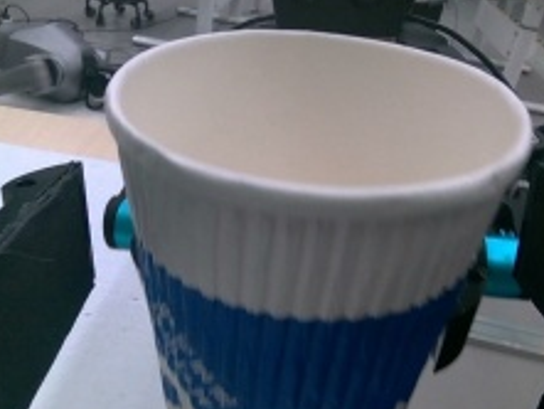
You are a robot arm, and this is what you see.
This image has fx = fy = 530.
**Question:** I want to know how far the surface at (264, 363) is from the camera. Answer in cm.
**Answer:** 8.6 cm

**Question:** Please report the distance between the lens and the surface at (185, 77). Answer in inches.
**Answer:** 3.9 in

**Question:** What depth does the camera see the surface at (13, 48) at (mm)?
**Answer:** 1800 mm

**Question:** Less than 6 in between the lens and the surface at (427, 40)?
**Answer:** No

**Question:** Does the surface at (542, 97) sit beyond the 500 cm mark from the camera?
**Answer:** No

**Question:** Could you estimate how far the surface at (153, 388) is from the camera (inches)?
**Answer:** 12.1 in

